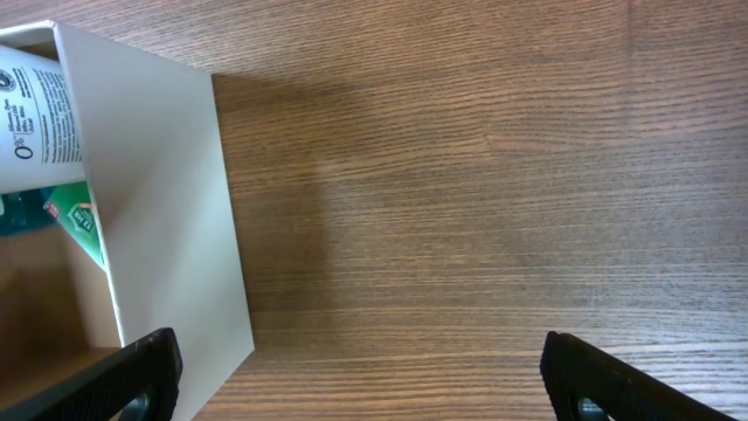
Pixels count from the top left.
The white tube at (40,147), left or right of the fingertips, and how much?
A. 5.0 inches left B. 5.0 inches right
A.
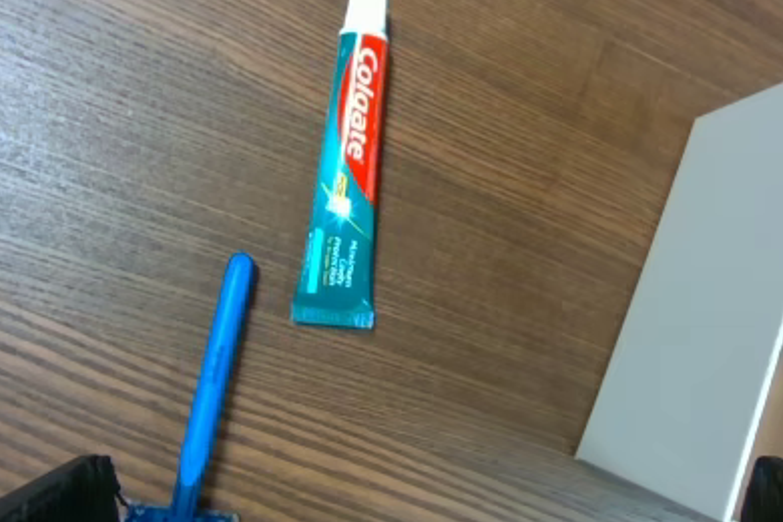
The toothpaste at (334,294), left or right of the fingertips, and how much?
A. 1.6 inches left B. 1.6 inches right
A.
